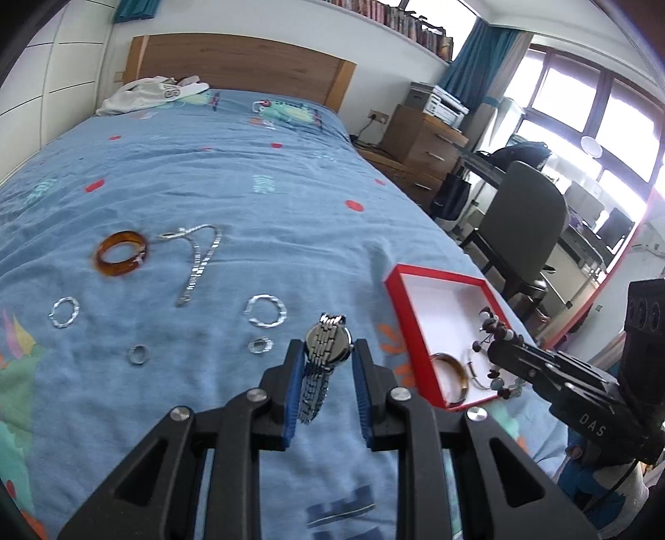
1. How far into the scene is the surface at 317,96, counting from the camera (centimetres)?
The depth is 141.0 cm.
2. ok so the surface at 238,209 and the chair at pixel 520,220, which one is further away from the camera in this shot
That's the chair at pixel 520,220.
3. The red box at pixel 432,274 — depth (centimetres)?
About 37.3 cm.
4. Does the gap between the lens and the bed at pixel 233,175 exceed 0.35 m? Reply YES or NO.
YES
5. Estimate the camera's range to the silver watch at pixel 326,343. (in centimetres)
The silver watch at pixel 326,343 sits about 11.5 cm away.
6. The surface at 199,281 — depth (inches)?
The surface at 199,281 sits about 10.0 in away.
